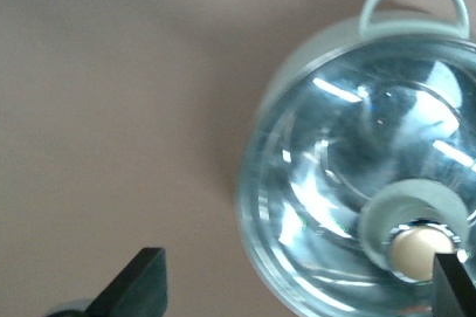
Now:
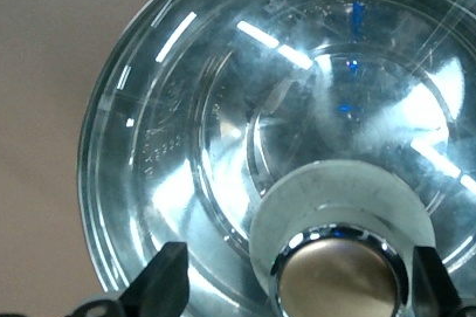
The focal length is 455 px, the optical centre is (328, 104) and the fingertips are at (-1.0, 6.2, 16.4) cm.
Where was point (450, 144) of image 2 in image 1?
[461, 144]
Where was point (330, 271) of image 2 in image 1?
[419, 245]
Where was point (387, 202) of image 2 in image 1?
[441, 202]
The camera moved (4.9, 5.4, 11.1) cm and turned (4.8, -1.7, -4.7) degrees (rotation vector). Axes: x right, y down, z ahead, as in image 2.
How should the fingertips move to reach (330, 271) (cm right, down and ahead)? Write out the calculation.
Same point in image 1: (419, 245)
Lens distortion: small
With the camera's turn undone = (419, 245) rotated by (-4.8, 1.7, 4.7) degrees = (422, 297)
Parallax in x = 422 - 330 = 92 px
Pixels from centre = 422 - 328 = 94 px
Depth = (focal length * move right - pixels from centre * move ahead) / parallax = (455 * 4.9 - 94 * 11.1) / 92 = (2229.5 - 1043.4) / 92 = 1186.1 / 92 = 12.9 cm
Right of the camera = (x - centre x) * depth / focal length = (330 - 328) * 12.9 / 455 = 0.1 cm
Down from the camera = (y - centre y) * depth / focal length = (271 - 104) * 12.9 / 455 = 4.7 cm
Offset = (right, down, depth) - fingertips = (0.1, 4.7, 12.9) - (-1.0, 6.2, 16.4) = (1.1, -1.5, -3.5) cm
Between the fingers? maybe
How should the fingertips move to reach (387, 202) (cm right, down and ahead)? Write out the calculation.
Same point in image 1: (441, 202)
Lens distortion: small
With the camera's turn undone = (441, 202) rotated by (-4.8, 1.7, 4.7) degrees = (448, 253)
Parallax in x = 448 - 387 = 61 px
Pixels from centre = 448 - 328 = 120 px
Depth = (focal length * move right - pixels from centre * move ahead) / parallax = (455 * 4.9 - 120 * 11.1) / 61 = (2229.5 - 1332) / 61 = 897.5 / 61 = 14.7 cm
Right of the camera = (x - centre x) * depth / focal length = (387 - 328) * 14.7 / 455 = 1.9 cm
Down from the camera = (y - centre y) * depth / focal length = (202 - 104) * 14.7 / 455 = 3.2 cm
Offset = (right, down, depth) - fingertips = (1.9, 3.2, 14.7) - (-1.0, 6.2, 16.4) = (2.9, -3.0, -1.7) cm
Between the fingers? no
